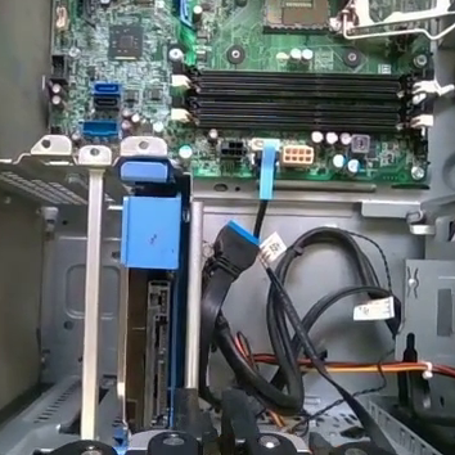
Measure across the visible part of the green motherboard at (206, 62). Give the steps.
Real size: about 23.1 cm
Edge pixels: (54, 56), (420, 72)
Size in pixels = sqrt((420 - 54)^2 + (72 - 56)^2) = 366 px
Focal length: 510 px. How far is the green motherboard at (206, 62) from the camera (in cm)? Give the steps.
Distance from the camera = focal length * real size / size in pixels = 510 * 23.1 / 366 = 32.2 cm
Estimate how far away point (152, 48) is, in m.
0.332
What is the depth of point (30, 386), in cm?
31.1
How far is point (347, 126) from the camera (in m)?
0.321
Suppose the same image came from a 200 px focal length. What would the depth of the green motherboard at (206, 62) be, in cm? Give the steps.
Distance from the camera = focal length * real size / size in pixels = 200 * 23.1 / 366 = 12.6 cm
